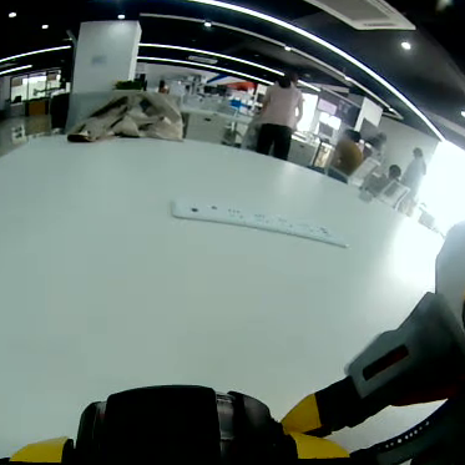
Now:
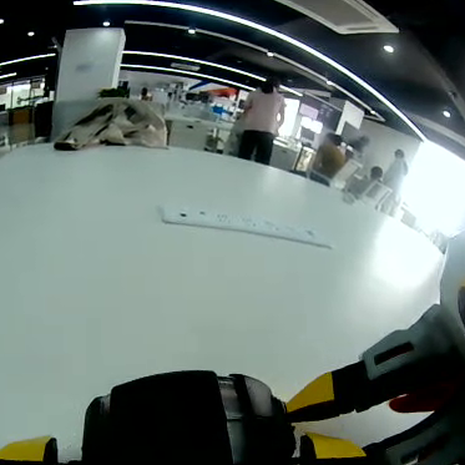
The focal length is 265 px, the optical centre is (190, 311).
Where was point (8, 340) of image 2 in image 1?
[12, 336]
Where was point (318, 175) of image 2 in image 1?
[336, 171]
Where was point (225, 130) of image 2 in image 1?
[243, 123]
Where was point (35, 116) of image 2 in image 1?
[51, 107]
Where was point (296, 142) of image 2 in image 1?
[314, 138]
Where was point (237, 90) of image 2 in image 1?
[255, 84]
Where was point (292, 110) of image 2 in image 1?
[310, 105]
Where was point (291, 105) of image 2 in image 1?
[309, 100]
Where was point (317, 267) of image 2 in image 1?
[331, 267]
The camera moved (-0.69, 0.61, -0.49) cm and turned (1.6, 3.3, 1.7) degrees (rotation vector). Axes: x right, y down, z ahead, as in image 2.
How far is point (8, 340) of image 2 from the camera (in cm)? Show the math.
Same point in image 1: (12, 336)
Lens distortion: too large to triangulate
Depth by eye: about 16.6 cm
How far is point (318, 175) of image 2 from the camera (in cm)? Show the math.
Same point in image 1: (336, 171)
Lens distortion: too large to triangulate
Depth by eye: about 246.1 cm
